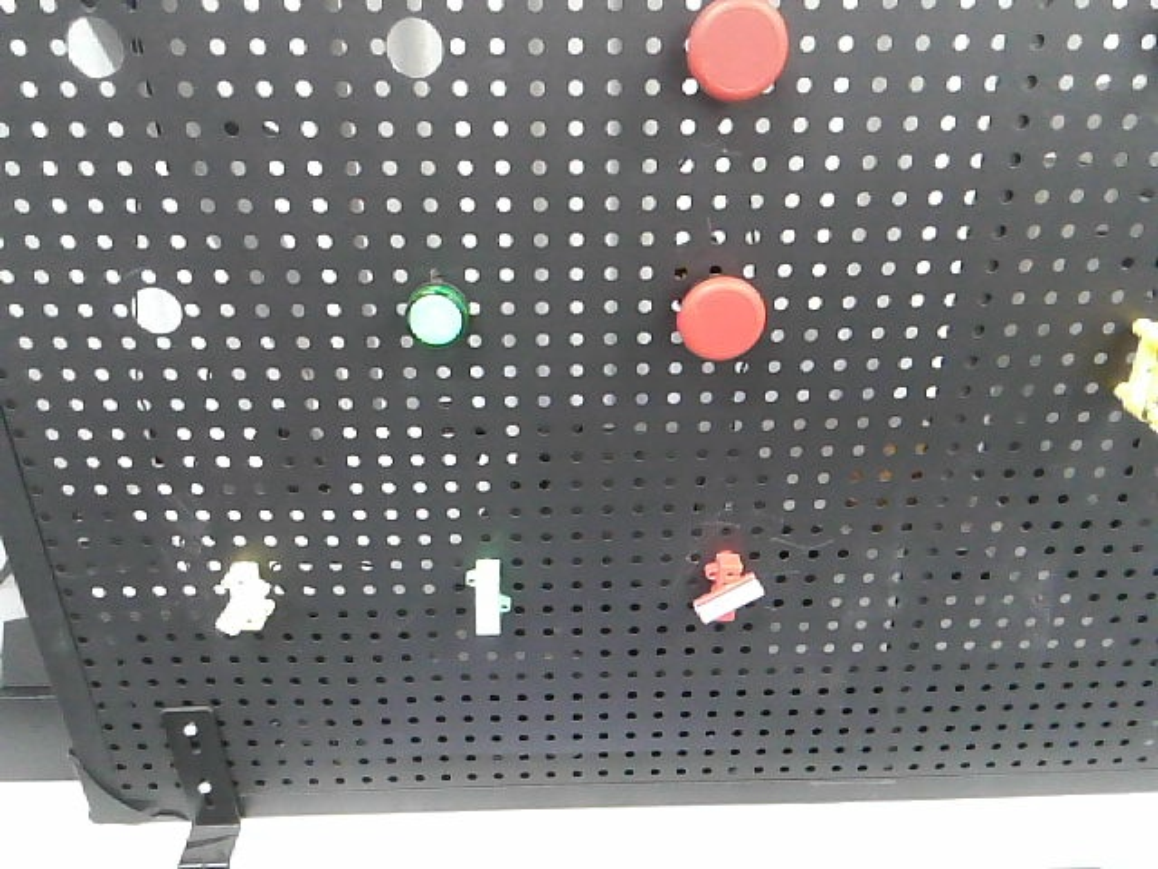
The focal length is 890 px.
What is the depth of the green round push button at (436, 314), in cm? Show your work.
Edges: (414, 337), (459, 292)
Real span ~ 2.8 cm
Span in the image = sqrt((459 - 414)**2 + (337 - 292)**2) = 64 px
Depth = focal length * real span / span in the image = 890 * 2.8 / 64 = 38.9 cm
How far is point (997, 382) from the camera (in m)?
0.436
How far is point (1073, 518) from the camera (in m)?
0.472
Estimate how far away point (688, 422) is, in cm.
43.6
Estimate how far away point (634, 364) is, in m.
0.424
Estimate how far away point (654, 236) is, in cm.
39.5
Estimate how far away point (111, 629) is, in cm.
48.6
